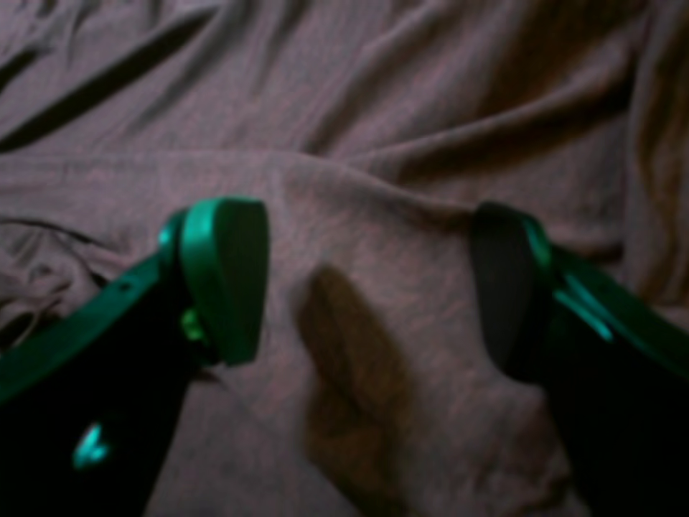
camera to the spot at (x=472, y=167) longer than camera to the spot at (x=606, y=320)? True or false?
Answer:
True.
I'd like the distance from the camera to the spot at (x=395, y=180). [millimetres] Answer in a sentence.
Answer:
I'd say 133 mm.
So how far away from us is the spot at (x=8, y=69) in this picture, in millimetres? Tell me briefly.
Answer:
Somewhere near 290 mm.
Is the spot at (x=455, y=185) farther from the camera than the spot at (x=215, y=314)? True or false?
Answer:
True.
